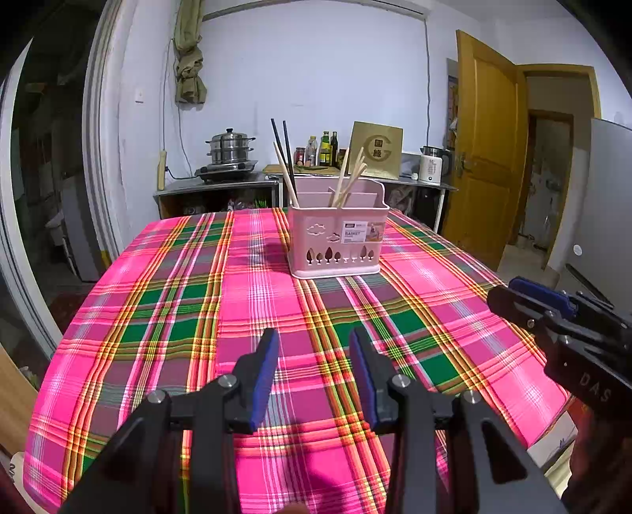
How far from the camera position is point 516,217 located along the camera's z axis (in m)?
2.36

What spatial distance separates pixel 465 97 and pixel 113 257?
7.696 feet

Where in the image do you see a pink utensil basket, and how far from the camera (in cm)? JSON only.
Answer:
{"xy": [336, 241], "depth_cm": 35.2}

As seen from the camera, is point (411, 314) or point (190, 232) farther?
point (190, 232)

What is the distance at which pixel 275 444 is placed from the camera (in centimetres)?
15.6

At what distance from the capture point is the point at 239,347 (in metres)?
0.25

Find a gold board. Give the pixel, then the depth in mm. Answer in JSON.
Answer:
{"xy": [375, 150], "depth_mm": 1186}

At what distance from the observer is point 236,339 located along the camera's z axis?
10.07 inches

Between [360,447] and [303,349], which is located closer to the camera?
[360,447]

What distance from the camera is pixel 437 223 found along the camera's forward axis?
1424mm

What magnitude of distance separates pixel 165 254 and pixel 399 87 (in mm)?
1865

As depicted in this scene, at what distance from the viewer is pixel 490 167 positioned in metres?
1.31

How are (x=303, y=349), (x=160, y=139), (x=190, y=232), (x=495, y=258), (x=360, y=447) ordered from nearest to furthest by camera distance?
(x=360, y=447) → (x=303, y=349) → (x=190, y=232) → (x=160, y=139) → (x=495, y=258)

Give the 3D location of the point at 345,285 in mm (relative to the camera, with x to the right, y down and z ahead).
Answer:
(47, 20, 355)

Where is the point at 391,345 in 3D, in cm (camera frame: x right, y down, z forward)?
(8.9, 8.4, 25.5)

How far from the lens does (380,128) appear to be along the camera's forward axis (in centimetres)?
111.7

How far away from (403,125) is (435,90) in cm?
46.5

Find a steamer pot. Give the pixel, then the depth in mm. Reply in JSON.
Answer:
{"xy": [231, 150], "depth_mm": 1239}

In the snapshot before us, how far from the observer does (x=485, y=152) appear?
1.25 metres

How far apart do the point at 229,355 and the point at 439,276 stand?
0.35m
